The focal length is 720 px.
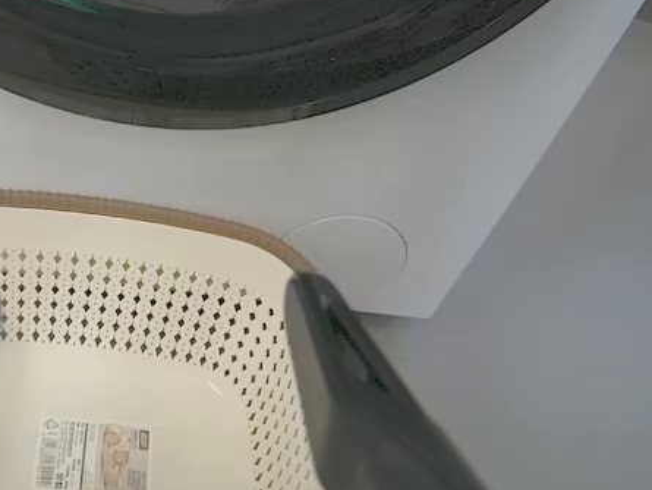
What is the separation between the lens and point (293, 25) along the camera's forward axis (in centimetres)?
36.3

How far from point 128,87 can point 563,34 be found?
0.250 metres

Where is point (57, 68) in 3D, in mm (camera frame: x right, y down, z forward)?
(-140, -92, 354)

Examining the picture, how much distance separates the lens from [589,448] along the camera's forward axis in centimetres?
62.4

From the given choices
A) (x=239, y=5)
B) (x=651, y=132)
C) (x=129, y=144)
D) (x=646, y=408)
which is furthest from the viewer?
(x=651, y=132)

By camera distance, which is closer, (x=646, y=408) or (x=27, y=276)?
(x=27, y=276)

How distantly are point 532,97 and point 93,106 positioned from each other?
0.878 feet

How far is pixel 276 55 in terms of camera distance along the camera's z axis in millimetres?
370

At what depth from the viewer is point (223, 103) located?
0.383 meters

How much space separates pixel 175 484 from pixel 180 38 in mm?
291

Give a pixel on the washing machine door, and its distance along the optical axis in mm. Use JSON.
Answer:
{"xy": [166, 71], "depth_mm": 366}

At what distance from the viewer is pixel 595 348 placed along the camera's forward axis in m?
0.710

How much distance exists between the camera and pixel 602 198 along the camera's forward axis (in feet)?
2.951

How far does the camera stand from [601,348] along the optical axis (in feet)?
2.339

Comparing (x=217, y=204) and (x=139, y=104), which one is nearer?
(x=139, y=104)

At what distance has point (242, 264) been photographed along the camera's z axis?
0.484 meters

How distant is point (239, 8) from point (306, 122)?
0.114m

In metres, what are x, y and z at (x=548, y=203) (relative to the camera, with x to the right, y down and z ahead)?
(0.238, -0.047, 0.862)
